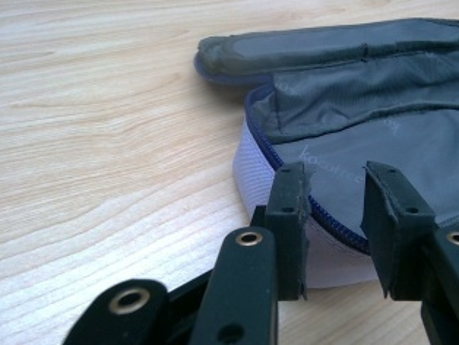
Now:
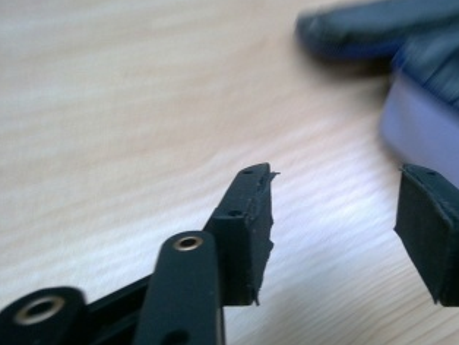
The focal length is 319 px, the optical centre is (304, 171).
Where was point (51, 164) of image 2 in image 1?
out of view
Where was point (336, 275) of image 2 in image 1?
hidden
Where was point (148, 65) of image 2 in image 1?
[43, 98]
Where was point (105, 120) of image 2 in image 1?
out of view
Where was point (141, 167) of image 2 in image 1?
[13, 218]
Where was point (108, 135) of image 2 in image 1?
out of view
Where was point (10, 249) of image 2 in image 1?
out of view
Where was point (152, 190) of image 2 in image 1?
[23, 245]
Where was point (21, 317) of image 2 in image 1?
on the gripper
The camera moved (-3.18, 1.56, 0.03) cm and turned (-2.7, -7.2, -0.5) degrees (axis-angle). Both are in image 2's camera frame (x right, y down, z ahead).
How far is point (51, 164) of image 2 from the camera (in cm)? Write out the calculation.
Match in image 1: out of view, so can't triangulate
Depth ≈ 16.2 cm
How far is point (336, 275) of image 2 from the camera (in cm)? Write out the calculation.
Match in image 1: hidden, so can't triangulate
Depth ≈ 13.1 cm
